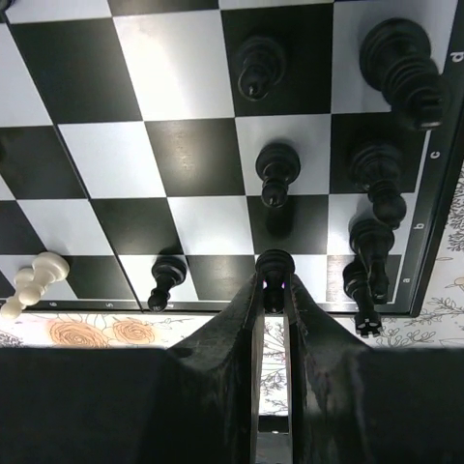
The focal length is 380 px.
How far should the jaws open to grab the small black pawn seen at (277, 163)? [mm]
About 14mm.
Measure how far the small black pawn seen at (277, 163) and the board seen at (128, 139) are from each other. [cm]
Around 5.4cm.
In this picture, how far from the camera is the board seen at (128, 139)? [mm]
Around 134mm.
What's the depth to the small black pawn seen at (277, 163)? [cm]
I'd say 12.7cm.
